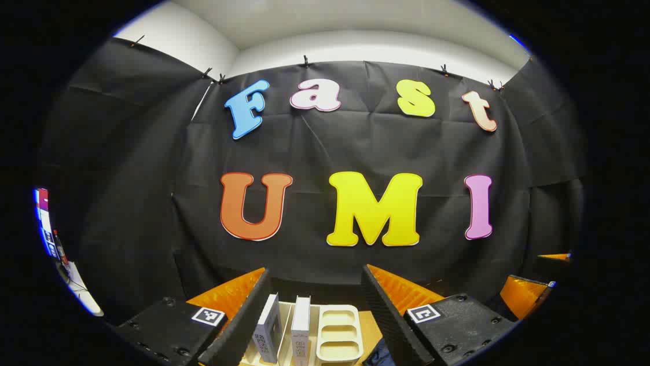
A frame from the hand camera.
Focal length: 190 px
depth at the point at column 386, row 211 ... 22.2 inches.
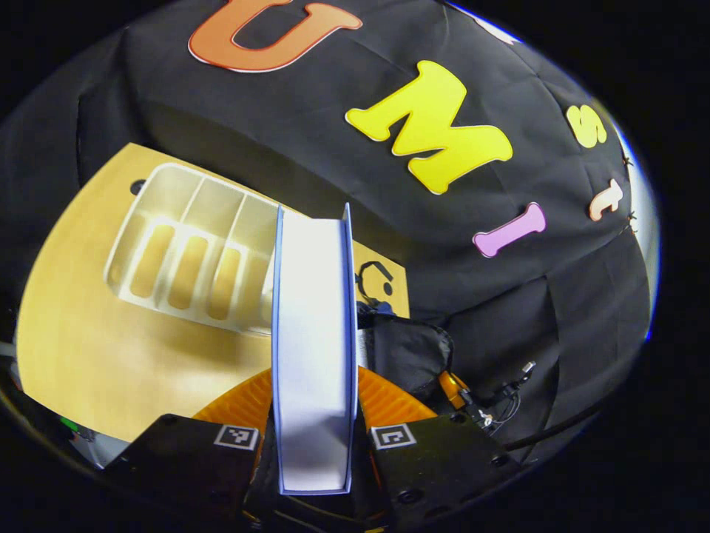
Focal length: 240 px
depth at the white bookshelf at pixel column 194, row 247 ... 15.8 inches.
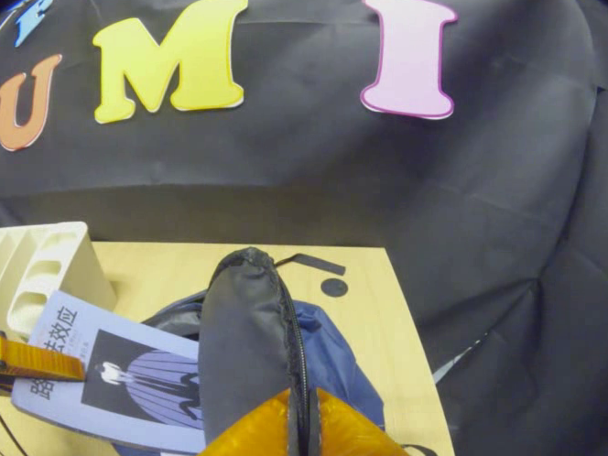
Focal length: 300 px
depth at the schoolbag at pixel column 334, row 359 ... 15.3 inches.
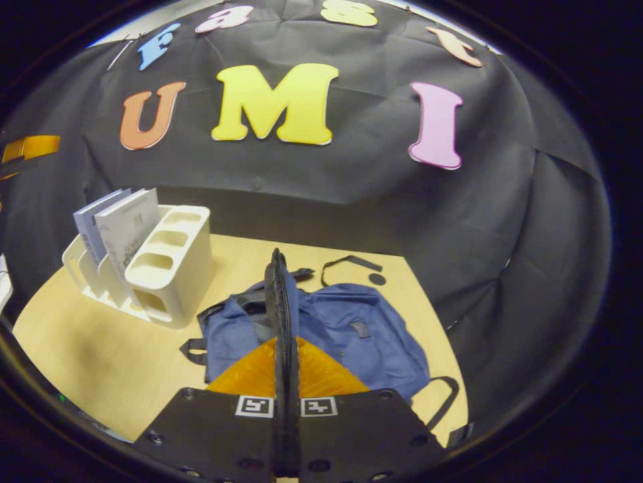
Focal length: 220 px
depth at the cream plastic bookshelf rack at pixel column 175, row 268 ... 12.2 inches.
